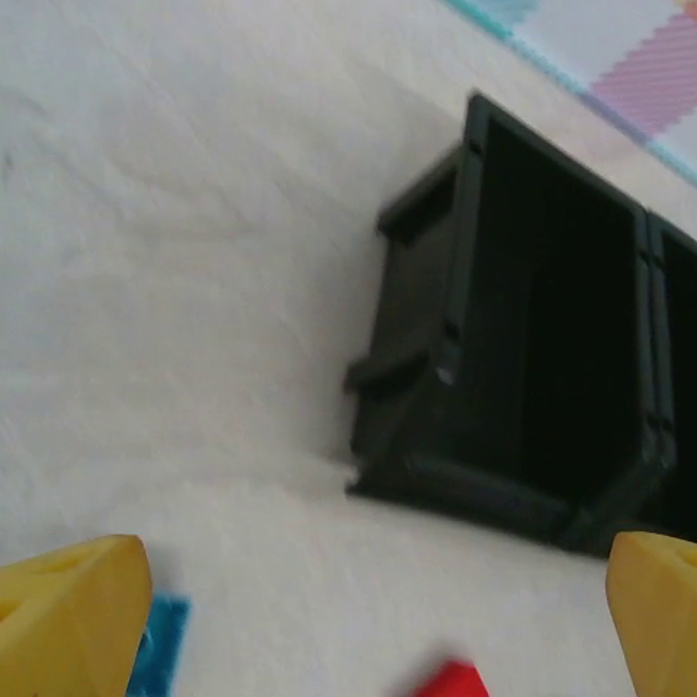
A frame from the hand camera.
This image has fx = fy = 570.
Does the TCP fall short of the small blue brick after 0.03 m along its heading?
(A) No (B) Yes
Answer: B
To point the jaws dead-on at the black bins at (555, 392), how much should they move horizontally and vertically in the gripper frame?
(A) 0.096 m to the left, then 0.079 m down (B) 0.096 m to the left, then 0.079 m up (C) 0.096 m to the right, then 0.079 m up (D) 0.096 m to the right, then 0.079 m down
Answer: D
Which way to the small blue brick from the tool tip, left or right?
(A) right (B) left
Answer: B
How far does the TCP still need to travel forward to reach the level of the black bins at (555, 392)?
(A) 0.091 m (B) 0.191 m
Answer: B
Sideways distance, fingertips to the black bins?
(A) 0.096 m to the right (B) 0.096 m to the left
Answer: A
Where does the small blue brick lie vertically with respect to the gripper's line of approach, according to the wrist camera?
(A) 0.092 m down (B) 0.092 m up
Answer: A
